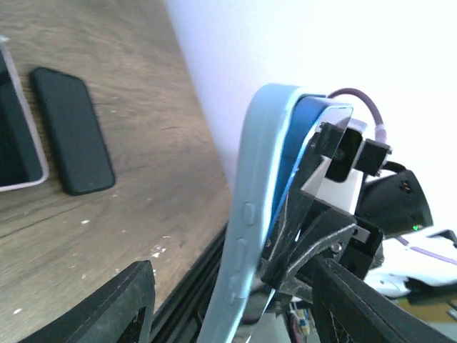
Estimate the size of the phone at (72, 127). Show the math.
Actual size ≈ 15.2 cm
Endpoints: (55, 70), (92, 191)
Apparent size = √((92 − 55)² + (191 − 70)²) = 127 px
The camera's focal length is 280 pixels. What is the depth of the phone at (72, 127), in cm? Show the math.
Depth = focal length × actual size / apparent size = 280 × 15.2 / 127 = 33.5 cm
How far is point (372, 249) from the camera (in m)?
0.20
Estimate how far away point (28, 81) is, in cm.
30.6
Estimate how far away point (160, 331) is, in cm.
38.7
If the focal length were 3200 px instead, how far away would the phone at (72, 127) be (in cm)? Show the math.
Depth = focal length × actual size / apparent size = 3200 × 15.2 / 127 = 383.0 cm
